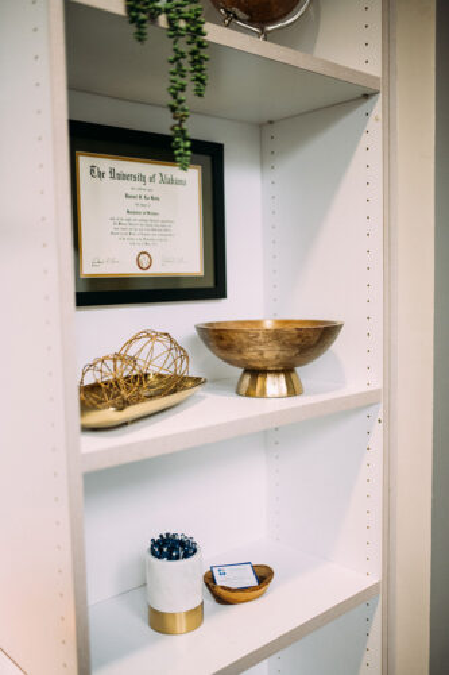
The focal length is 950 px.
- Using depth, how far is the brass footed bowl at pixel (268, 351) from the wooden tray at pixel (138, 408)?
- 1 ft
